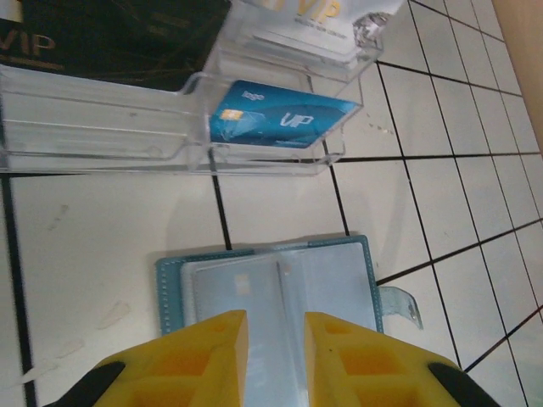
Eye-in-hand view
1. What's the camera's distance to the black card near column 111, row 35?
Close to 13.2 cm.
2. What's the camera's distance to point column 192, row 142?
Close to 19.6 cm.
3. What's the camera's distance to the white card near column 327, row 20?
Close to 17.6 cm.
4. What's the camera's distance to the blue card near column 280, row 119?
Close to 19.6 cm.
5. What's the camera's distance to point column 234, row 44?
Close to 16.9 cm.
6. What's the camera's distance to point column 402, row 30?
Close to 37.2 cm.
